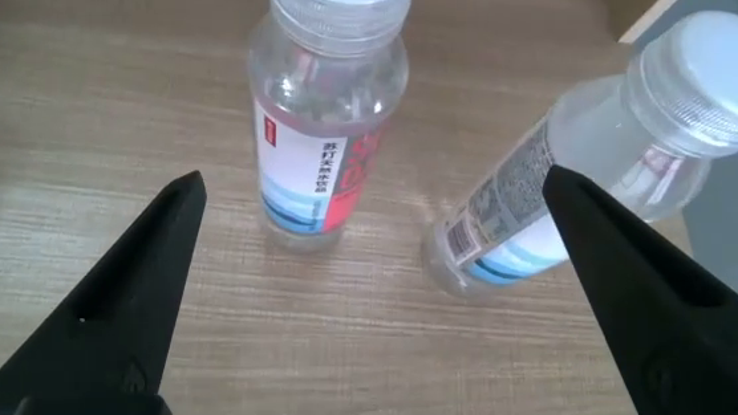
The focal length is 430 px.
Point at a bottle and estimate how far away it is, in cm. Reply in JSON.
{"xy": [327, 56], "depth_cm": 13.1}
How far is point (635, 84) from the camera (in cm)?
13.7
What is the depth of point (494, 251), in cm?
22.5
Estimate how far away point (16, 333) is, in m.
0.247
